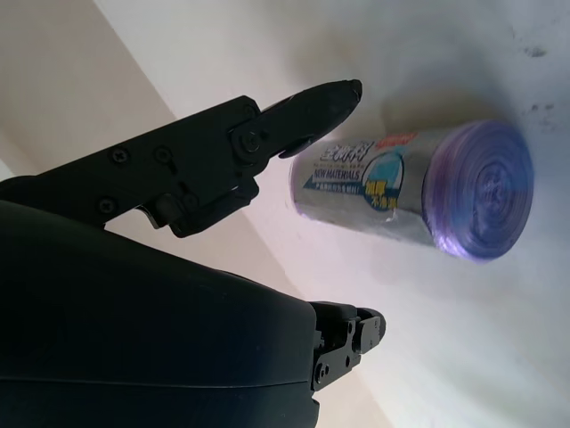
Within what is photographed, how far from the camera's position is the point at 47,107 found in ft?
1.588

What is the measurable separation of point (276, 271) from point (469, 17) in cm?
49.8

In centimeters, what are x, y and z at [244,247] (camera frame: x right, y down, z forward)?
(-7.8, 5.3, 57.4)

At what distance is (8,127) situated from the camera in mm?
483

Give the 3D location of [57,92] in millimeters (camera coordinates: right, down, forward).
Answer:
(-326, -170, 480)

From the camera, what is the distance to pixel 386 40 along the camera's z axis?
0.162 meters

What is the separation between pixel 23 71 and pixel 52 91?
0.039m

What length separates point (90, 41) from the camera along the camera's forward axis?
0.467m

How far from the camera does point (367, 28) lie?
0.166m

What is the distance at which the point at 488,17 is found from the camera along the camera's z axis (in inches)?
4.96

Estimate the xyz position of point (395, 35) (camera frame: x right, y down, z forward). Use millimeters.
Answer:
(47, -81, 158)

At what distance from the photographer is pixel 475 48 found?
135mm

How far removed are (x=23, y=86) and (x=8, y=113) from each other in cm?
4.5

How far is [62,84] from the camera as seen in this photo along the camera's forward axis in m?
0.478

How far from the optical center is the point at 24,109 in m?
0.480
